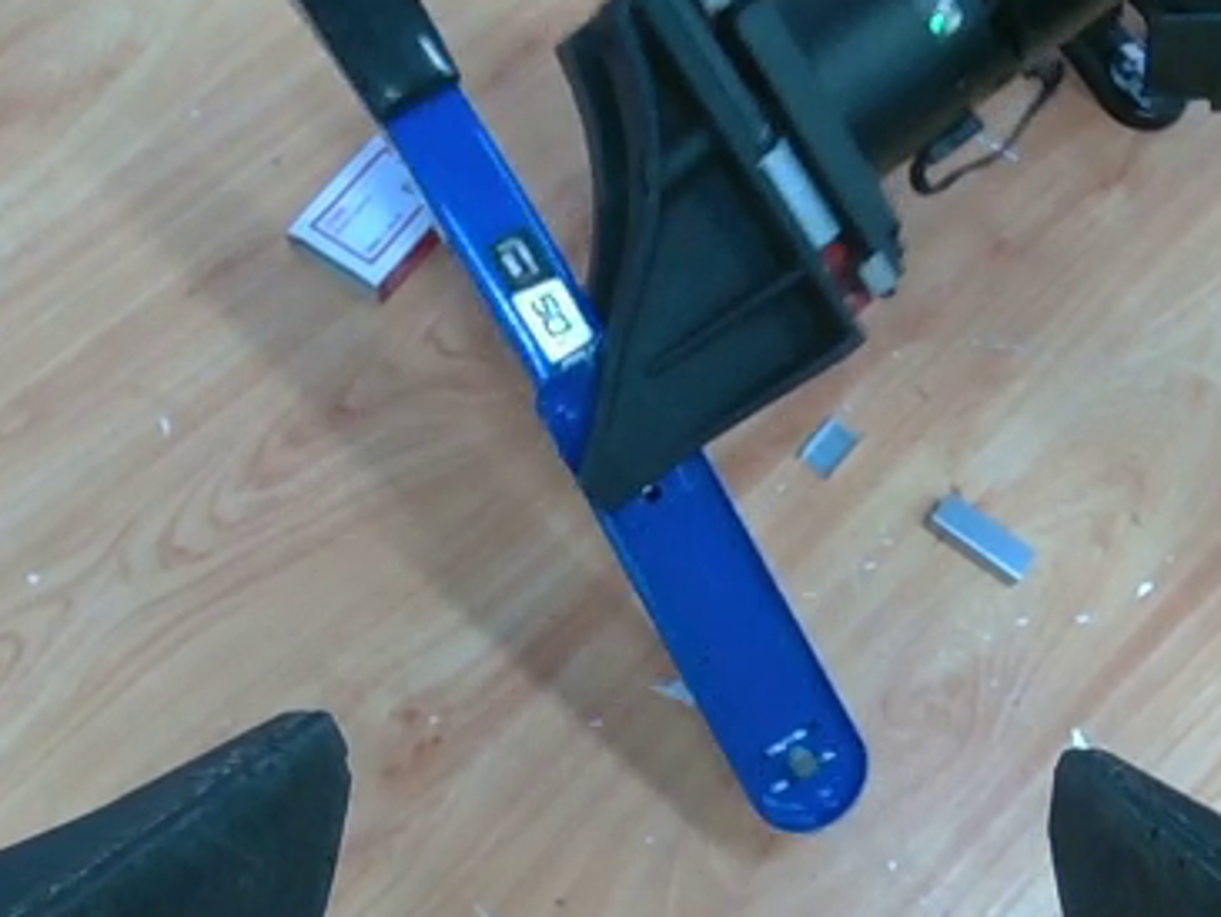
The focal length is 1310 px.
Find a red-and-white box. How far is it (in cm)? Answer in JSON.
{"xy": [369, 222], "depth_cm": 45.2}
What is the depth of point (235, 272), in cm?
45.4
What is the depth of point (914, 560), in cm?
44.6
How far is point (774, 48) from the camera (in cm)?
30.5
